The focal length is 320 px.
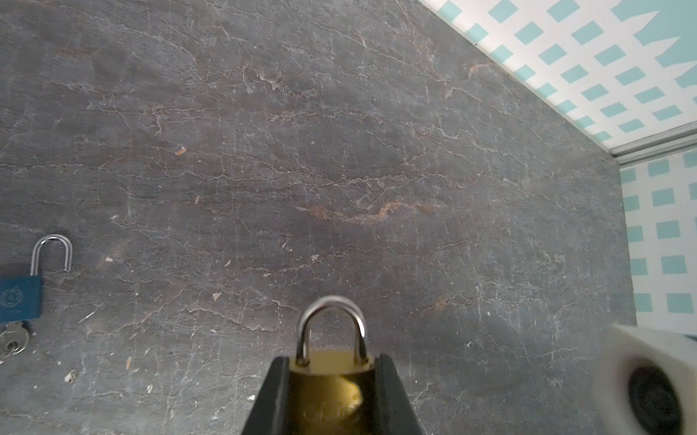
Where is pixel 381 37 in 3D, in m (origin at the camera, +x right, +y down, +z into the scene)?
(0.040, -0.211, 0.390)

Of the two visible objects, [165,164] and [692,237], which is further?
[692,237]

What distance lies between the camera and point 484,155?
450mm

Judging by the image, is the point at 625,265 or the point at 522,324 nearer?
the point at 522,324

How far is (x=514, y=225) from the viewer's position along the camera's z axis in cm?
45.4

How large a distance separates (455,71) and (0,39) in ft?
1.555

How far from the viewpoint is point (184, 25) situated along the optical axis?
0.266m

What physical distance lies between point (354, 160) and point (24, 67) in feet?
0.898

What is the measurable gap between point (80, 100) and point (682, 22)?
28.35 inches

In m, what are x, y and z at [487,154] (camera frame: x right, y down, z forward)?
(0.191, -0.084, 0.454)

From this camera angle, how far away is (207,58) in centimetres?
27.2

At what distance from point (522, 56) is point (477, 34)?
0.089 meters

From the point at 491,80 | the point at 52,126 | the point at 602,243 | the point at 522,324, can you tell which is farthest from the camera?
the point at 602,243

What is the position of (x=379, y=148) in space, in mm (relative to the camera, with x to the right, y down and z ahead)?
(34, -74, 357)

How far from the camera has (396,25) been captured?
0.409 meters

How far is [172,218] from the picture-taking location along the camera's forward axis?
0.238m

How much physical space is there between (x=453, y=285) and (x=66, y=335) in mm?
346

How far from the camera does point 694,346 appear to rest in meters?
0.099

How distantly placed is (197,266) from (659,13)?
2.132 feet

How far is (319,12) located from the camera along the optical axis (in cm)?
34.8

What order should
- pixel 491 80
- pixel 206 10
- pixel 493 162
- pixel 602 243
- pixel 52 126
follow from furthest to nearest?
pixel 602 243 > pixel 491 80 > pixel 493 162 > pixel 206 10 > pixel 52 126

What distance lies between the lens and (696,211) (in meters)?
0.587

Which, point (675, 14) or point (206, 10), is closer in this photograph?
point (206, 10)
